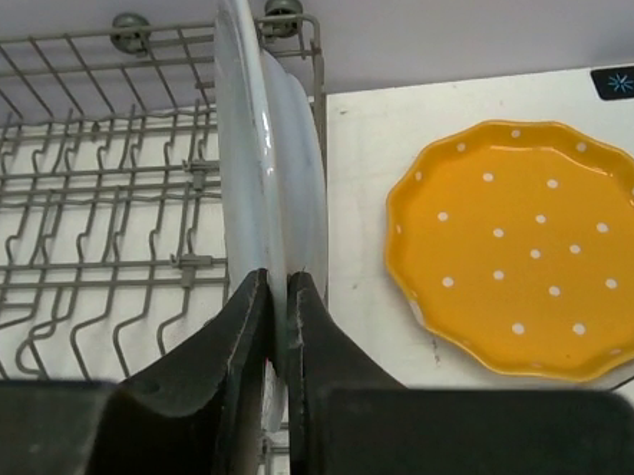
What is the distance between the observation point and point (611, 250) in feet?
1.256

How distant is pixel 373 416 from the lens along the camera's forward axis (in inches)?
1.39

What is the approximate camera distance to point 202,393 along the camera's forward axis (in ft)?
0.240

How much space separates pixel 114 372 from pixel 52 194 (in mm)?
167

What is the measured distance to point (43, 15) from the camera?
1.343 feet

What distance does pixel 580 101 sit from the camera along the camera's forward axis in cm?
45.7

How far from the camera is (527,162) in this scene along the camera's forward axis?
421mm

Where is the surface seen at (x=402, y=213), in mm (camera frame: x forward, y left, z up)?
(407, -61, 18)

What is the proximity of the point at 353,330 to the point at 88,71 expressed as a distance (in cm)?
29.3

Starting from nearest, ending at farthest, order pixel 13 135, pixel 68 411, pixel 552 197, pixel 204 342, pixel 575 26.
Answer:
pixel 68 411 → pixel 204 342 → pixel 552 197 → pixel 575 26 → pixel 13 135

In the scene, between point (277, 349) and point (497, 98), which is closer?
point (277, 349)

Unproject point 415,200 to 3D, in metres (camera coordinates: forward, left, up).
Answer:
(0.414, -0.072, 0.027)

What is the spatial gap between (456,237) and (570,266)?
76 millimetres

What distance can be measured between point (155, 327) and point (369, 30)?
0.276 m

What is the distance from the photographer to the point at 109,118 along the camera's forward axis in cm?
48.2

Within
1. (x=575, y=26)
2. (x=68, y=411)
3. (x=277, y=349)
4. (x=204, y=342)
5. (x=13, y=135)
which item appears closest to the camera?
(x=68, y=411)

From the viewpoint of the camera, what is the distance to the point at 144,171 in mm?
452

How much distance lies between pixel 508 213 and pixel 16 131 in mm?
421

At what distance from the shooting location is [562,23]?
0.437 m

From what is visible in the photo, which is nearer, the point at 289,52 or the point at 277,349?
the point at 277,349

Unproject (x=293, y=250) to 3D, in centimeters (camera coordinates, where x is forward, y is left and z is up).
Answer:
(14.9, 0.6, -0.3)

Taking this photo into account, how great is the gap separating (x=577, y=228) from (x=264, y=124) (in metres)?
0.323
